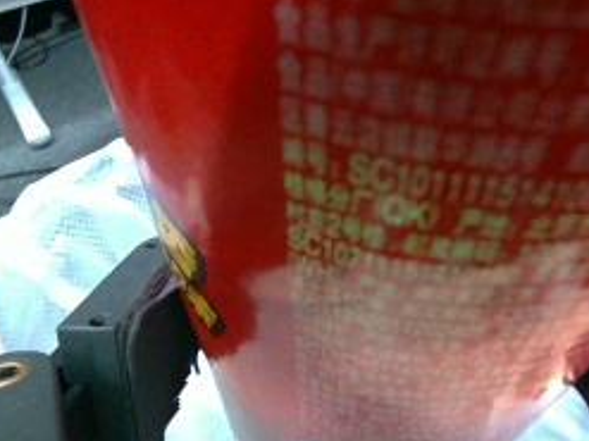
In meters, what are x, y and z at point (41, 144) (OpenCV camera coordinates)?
(-0.784, -0.236, 1.677)

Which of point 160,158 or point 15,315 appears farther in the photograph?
point 15,315

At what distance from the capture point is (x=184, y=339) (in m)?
0.089

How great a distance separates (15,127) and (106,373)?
1.909 metres

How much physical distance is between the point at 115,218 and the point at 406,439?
19.8 cm

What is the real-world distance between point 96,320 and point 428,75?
0.193 feet

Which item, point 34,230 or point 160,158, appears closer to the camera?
point 160,158

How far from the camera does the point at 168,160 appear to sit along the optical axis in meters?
0.051

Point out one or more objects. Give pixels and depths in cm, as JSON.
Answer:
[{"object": "red can", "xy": [447, 213], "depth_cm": 4.2}]

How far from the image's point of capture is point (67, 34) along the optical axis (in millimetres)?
2104

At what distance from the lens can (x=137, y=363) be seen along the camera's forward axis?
2.94 inches

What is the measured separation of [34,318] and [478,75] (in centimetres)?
22.4

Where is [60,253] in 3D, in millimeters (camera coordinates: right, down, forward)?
(-99, 14, 228)

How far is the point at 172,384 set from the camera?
87 mm

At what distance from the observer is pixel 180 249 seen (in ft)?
0.205

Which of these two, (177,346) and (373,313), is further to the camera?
(177,346)

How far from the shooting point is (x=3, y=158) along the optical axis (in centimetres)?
164.5

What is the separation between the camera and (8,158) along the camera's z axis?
164.4 cm
